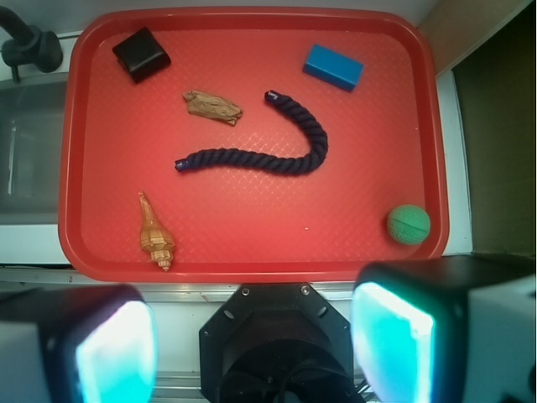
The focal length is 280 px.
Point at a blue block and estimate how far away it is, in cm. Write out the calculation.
Position in the image: (332, 66)
Opposite edges: (308, 56), (359, 79)
Size in the image = sqrt((359 - 308)**2 + (79 - 56)**2) = 56 px
Physical size ~ 6.2 cm
Depth = focal length * physical size / size in the image = 280 * 6.2 / 56 = 31.0 cm
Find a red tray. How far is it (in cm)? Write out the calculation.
Position in the image: (243, 240)
Opposite edges: (63, 144), (441, 144)
Size in the image = 441 - 63 = 378 px
Physical size ~ 41.5 cm
Depth = focal length * physical size / size in the image = 280 * 41.5 / 378 = 30.7 cm
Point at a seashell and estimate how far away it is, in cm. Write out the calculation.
Position in the image: (155, 235)
Opposite edges: (140, 240), (162, 226)
Size in the image = sqrt((162 - 140)**2 + (240 - 226)**2) = 26 px
Physical size ~ 2.6 cm
Depth = focal length * physical size / size in the image = 280 * 2.6 / 26 = 28.0 cm
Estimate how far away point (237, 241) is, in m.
0.295
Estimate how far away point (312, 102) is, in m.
0.310
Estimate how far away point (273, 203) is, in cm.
30.0
